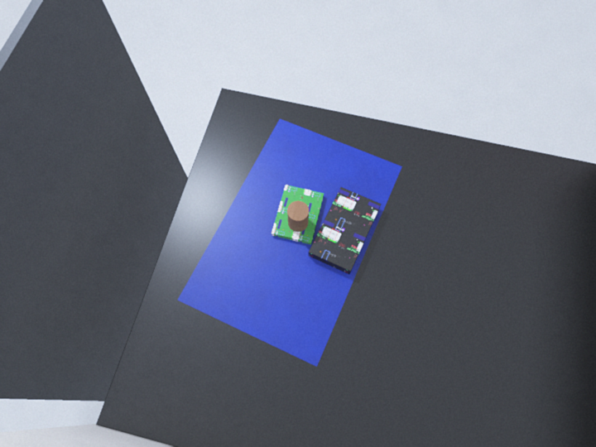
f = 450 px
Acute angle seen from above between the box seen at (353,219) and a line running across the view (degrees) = 64
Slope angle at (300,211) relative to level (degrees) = 0
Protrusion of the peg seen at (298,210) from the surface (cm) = 6.5
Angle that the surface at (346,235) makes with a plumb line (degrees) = 90
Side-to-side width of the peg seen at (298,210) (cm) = 4.5
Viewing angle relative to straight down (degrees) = 22
